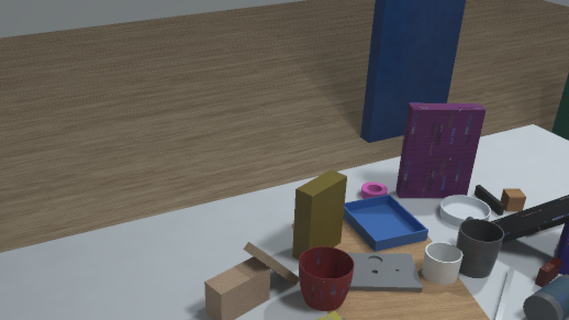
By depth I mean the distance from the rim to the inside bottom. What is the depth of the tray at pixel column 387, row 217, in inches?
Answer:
0.8
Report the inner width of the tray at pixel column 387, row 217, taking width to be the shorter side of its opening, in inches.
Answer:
4.2
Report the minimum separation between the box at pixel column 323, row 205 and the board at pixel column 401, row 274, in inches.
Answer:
1.2
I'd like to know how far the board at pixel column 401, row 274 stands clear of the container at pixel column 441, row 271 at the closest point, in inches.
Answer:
0.4
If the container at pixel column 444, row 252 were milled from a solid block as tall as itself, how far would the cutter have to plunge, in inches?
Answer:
1.8
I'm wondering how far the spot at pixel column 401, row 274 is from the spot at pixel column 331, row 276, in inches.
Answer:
5.0
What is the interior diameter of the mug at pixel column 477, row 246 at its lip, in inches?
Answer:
2.8
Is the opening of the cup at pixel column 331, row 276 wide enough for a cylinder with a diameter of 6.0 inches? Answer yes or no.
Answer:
No.
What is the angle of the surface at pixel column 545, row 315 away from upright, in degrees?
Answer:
0
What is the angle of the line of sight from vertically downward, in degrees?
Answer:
63
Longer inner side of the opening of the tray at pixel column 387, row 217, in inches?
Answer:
5.4
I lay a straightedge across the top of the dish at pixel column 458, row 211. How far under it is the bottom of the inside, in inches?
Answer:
0.6
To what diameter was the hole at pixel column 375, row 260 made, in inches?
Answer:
1.0
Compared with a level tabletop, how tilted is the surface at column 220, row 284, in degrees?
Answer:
1
